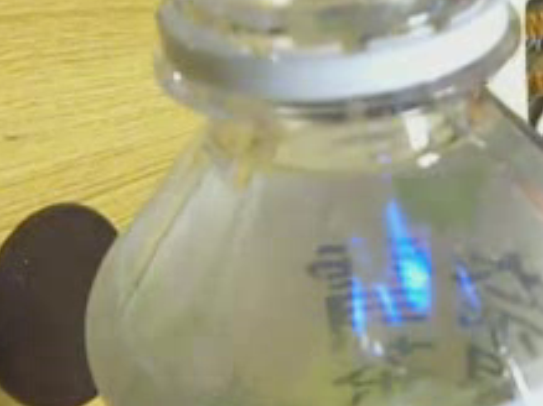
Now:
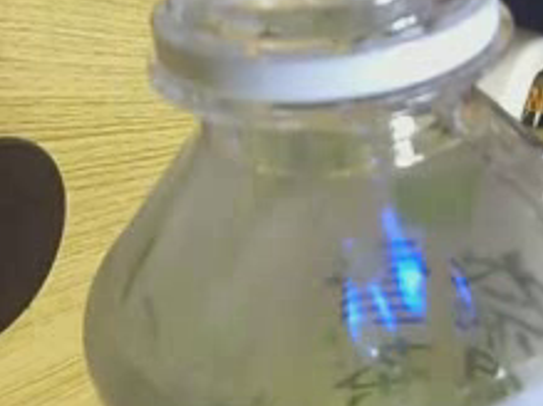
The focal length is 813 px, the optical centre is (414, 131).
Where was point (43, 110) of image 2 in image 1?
[77, 171]
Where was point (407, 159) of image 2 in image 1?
moved
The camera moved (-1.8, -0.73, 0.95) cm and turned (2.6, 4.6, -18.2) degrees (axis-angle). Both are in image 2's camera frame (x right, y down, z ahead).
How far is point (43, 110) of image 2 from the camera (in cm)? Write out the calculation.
Same point in image 1: (77, 171)
Lens distortion: too large to triangulate
Estimated depth ≈ 33.2 cm
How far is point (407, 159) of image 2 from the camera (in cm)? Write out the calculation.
Same point in image 1: it moved, so can't triangulate
Estimated depth ≈ 7.8 cm
